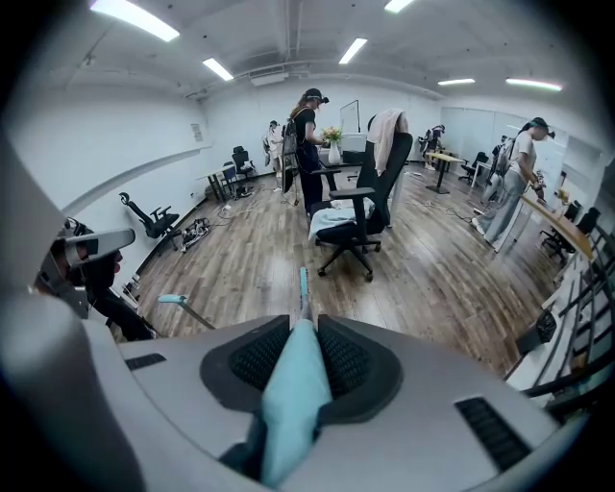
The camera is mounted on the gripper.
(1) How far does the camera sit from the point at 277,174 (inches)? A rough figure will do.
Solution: 159 in
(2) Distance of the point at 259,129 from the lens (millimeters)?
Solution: 3587 mm
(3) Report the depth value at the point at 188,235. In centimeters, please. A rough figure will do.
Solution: 186 cm
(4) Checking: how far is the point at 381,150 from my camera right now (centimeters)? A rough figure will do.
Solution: 73 cm
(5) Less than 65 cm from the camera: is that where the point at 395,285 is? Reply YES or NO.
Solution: NO
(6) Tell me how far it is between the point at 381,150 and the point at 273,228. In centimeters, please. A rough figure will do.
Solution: 151 cm
